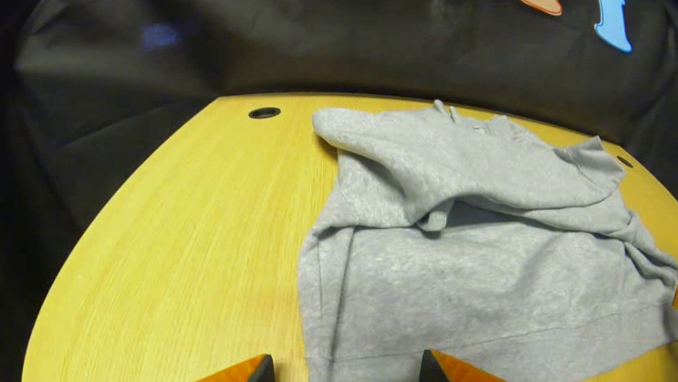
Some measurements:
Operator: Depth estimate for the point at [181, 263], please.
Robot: Roughly 20.5 cm from the viewpoint.
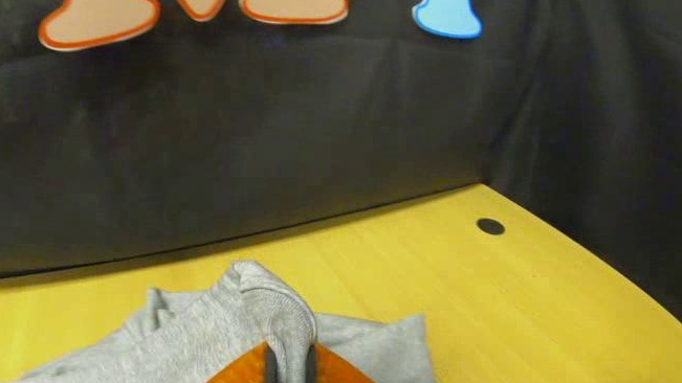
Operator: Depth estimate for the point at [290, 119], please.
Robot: Roughly 40.6 cm from the viewpoint.
